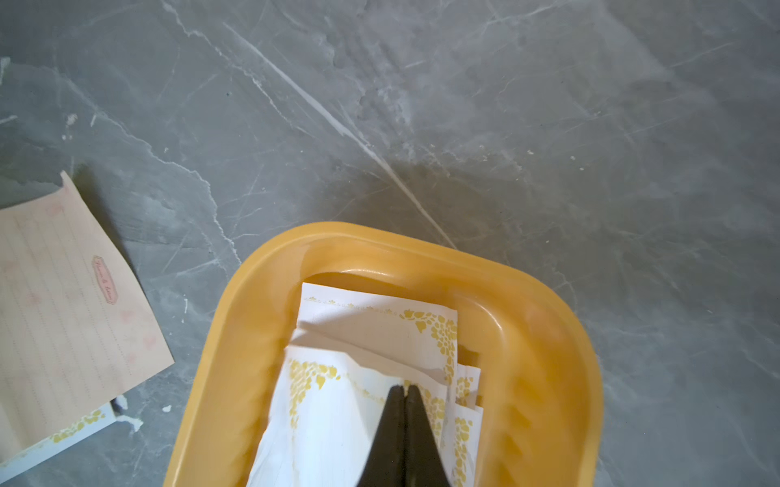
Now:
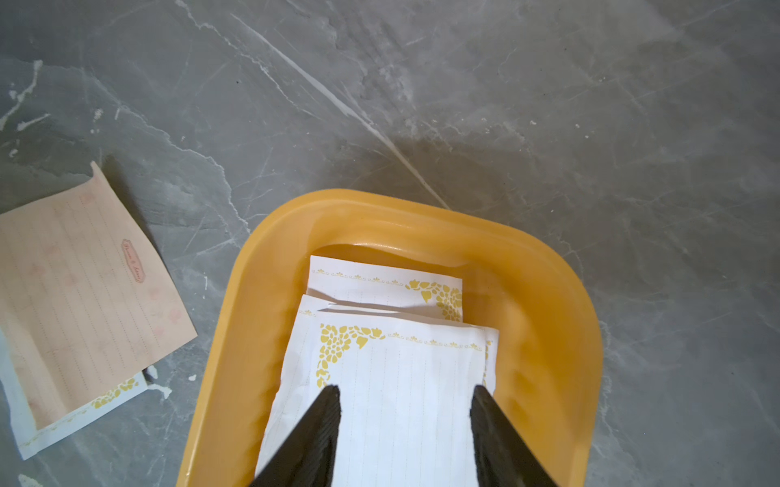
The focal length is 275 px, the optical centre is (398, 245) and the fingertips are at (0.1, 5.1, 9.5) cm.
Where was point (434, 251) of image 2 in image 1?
[429, 282]
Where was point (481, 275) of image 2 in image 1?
[477, 306]
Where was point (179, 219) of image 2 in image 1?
[159, 236]
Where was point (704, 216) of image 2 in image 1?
[691, 252]
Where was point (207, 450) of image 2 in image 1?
out of view
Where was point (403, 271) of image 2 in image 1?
[397, 300]
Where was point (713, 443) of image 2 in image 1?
[700, 477]
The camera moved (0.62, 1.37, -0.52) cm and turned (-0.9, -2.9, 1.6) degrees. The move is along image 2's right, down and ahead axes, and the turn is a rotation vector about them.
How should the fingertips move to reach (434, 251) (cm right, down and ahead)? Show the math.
In image 1: (429, 282)
Lens distortion: small, but non-square pixels can throw off triangulation
Depth by eye ≈ 16.5 cm
Right of the camera = (x - centre x) · depth / focal length = (434 - 398) · 16.5 / 275 = 2.2 cm
Down from the camera = (y - centre y) · depth / focal length = (251 - 245) · 16.5 / 275 = 0.4 cm
From the fingertips = (right, down, depth) - fingertips = (2.2, 0.4, 16.5) - (0.1, 5.1, 9.5) = (2.1, -4.7, 7.0) cm
Between the fingers? no
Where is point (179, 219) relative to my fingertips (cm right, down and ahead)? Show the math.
In image 1: (159, 236)
Lens distortion: small
Without the rotation = (159, 236) rotated by (0.9, 2.9, -1.6) degrees = (182, 238)
Disparity in y = 238 - 219 = 19 px
Pixels from centre = 238 - 245 = -7 px
Depth = (focal length · move down - pixels from centre · move ahead) / disparity = (275 · 1.37 - (-7) · (-0.52)) / 19 = (376.75 - 3.64) / 19 = 373.11 / 19 = 19.6 cm
Right of the camera ≈ -15.7 cm
Down from the camera ≈ -1.7 cm
From the fingertips = (right, down, depth) - fingertips = (-15.7, -1.7, 19.6) - (0.1, 5.1, 9.5) = (-15.8, -6.8, 10.1) cm
Between the fingers? no
